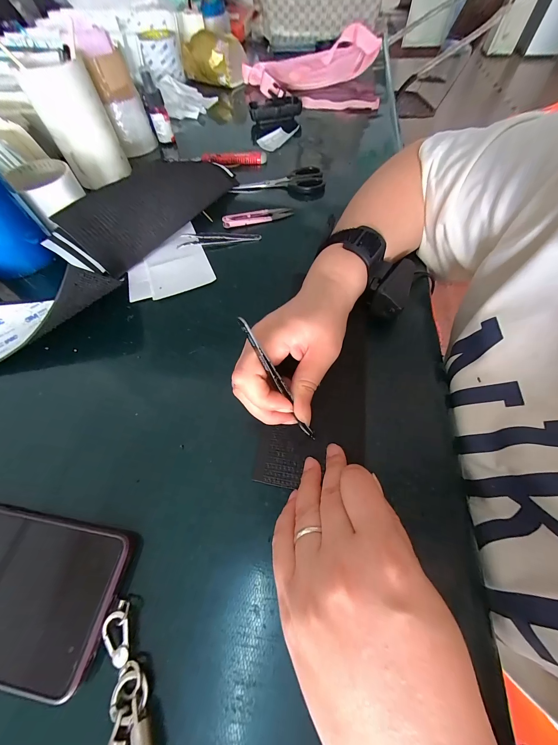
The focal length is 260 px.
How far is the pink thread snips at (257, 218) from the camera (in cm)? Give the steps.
Edges: (222, 223), (294, 211)
Physical size across the view ~ 10.6 cm
Size in the image = sqrt((294 - 222)**2 + (223 - 211)**2) = 73 px
Depth = focal length * physical size / size in the image = 260 * 10.6 / 73 = 37.8 cm
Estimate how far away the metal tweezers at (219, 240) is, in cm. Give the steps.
Edges: (180, 241), (261, 238)
Physical size across the view ~ 11.3 cm
Size in the image = sqrt((261 - 180)**2 + (241 - 238)**2) = 81 px
Depth = focal length * physical size / size in the image = 260 * 11.3 / 81 = 36.3 cm
